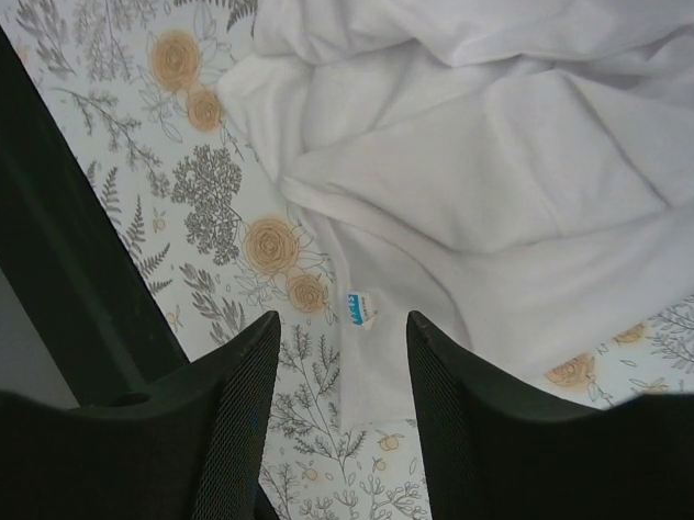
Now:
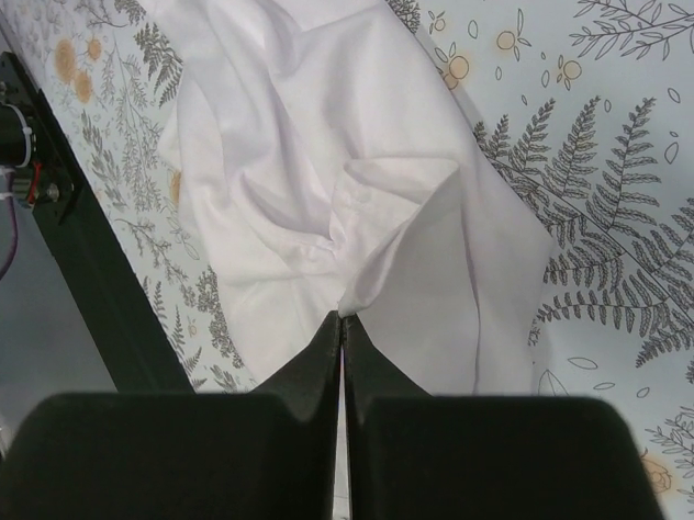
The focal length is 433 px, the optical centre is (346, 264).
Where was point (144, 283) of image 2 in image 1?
[89, 170]
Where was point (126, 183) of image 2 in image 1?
[77, 44]
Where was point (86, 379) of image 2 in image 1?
out of view
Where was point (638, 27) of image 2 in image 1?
out of view
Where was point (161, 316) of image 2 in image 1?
[113, 209]
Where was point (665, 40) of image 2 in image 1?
out of view
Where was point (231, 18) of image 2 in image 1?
out of view
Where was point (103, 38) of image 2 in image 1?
out of view
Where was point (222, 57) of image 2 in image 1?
out of view
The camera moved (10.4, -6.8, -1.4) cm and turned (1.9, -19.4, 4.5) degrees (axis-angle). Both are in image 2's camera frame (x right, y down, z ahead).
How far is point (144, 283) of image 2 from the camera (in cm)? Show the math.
In image 1: (89, 170)
Lens distortion: small
Without the rotation = (89, 170) rotated by (-1.9, 19.4, -4.5) degrees = (255, 208)
Shift in x = 255 − 144 = 111 px
Pixels from centre = 255 − 346 = -91 px
Depth = (focal length × move right − pixels from centre × move ahead) ÷ shift = (433 × 10.4 − (-91) × (-1.4)) ÷ 111 = (4503.2 − 127.4) ÷ 111 = 4375.8 ÷ 111 = 39.4 cm
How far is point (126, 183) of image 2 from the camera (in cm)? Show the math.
In image 1: (77, 44)
Lens distortion: small
Without the rotation = (77, 44) rotated by (-1.9, 19.4, -4.5) degrees = (240, 103)
Shift in x = 240 − 126 = 114 px
Pixels from centre = 240 − 346 = -106 px
Depth = (focal length × move right − pixels from centre × move ahead) ÷ shift = (433 × 10.4 − (-106) × (-1.4)) ÷ 114 = (4503.2 − 148.4) ÷ 114 = 4354.8 ÷ 114 = 38.2 cm
